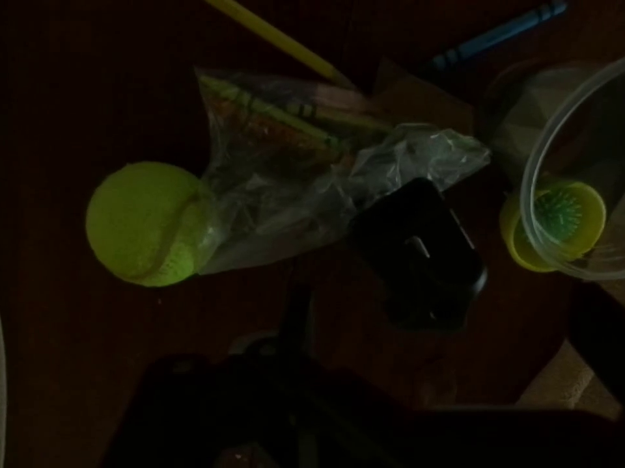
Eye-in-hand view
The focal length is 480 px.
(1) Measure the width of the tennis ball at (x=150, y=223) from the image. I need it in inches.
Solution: 2.3 inches.
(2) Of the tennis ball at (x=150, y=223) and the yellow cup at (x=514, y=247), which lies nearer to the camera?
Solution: The tennis ball.
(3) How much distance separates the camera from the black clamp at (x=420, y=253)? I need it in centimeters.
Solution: 20.4 centimeters.
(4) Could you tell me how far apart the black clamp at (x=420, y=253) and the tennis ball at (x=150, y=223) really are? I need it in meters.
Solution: 0.125 meters.
